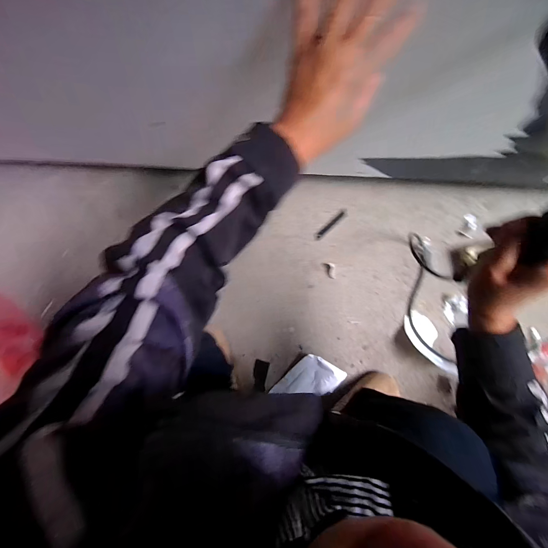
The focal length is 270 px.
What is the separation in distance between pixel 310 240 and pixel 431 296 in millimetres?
307

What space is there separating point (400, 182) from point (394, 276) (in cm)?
22.6

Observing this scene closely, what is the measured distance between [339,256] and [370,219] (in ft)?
0.39

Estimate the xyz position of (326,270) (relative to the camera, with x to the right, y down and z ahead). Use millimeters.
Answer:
(129, -8, 658)

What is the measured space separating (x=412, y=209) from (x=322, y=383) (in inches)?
18.27

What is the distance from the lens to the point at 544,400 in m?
0.30

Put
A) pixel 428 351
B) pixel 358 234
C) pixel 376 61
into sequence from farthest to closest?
pixel 358 234 → pixel 428 351 → pixel 376 61

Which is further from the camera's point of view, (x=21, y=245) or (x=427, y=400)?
(x=21, y=245)

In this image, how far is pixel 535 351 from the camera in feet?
1.81

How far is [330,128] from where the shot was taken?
286 mm

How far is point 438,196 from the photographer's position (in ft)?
2.10

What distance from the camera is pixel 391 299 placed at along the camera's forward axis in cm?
63.5

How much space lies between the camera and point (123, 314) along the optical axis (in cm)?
22.1

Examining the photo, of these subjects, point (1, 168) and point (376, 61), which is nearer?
point (376, 61)

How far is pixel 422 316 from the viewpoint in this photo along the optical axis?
2.037ft

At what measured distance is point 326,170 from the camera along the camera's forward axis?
0.62m

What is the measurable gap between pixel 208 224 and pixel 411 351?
568 millimetres

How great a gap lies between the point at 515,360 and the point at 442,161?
0.43 meters

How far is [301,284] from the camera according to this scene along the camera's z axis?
0.67 metres

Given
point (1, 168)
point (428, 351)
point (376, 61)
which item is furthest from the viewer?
point (1, 168)

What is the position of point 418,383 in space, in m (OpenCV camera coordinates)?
(0.326, 0.246, 0.604)

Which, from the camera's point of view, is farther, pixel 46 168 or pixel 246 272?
pixel 46 168

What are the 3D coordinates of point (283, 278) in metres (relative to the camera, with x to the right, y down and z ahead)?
(0.024, 0.012, 0.671)
